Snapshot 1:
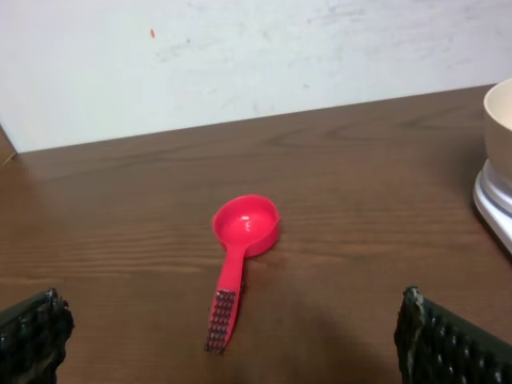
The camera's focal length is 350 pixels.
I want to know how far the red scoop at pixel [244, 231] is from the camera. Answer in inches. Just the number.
13.9
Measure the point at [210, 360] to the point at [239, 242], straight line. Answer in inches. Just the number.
4.6
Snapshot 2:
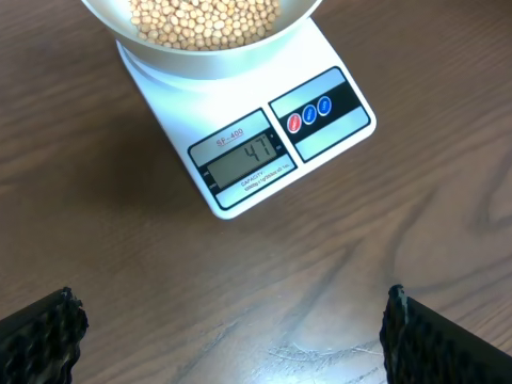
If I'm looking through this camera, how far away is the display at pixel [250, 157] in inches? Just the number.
10.6
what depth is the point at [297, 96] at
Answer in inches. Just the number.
11.0
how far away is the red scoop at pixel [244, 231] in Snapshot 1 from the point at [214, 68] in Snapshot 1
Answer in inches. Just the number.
12.7
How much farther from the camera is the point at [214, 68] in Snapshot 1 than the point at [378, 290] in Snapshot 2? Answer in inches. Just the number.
11.1
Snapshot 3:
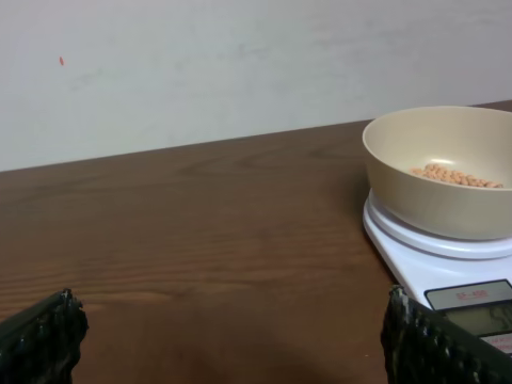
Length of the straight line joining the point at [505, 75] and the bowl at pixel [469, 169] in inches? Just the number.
15.3
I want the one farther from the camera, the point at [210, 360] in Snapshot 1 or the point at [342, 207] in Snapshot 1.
point at [342, 207] in Snapshot 1
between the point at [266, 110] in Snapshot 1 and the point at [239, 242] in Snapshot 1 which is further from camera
point at [266, 110] in Snapshot 1
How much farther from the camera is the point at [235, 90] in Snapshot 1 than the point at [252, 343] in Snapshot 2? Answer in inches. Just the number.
12.5
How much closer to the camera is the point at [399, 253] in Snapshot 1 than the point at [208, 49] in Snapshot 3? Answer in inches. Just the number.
8.7
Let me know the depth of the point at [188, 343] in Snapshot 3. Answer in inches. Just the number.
10.7
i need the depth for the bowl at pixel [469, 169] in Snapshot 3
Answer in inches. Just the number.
14.7
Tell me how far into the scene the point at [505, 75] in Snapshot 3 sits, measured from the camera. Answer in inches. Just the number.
25.0
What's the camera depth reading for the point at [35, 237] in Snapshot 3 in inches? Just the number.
16.0
